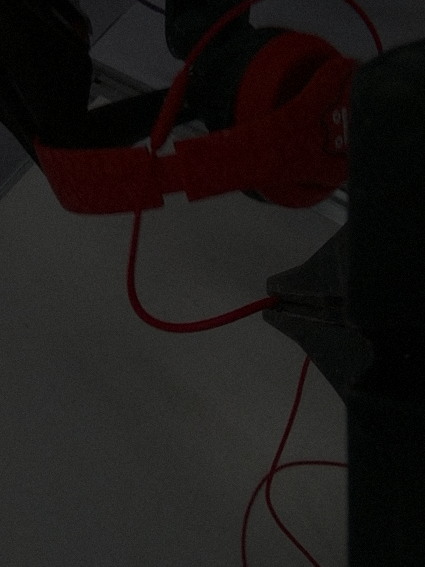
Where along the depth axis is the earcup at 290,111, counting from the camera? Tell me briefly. 190 mm or so.
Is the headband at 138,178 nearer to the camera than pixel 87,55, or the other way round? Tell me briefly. Pretty sure it's the headband at 138,178.
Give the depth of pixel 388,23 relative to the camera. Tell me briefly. I'd say 541 mm.
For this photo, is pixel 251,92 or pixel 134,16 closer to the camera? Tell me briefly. That would be pixel 251,92.
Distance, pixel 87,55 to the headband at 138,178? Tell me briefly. Roughly 127 mm in a straight line.
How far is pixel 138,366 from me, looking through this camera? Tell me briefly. About 459 mm.
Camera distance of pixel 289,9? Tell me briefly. Looks like 606 mm.
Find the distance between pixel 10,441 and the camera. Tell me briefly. Estimated at 470 mm.
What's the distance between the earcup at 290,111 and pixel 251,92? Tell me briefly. Best guess: 27 mm.
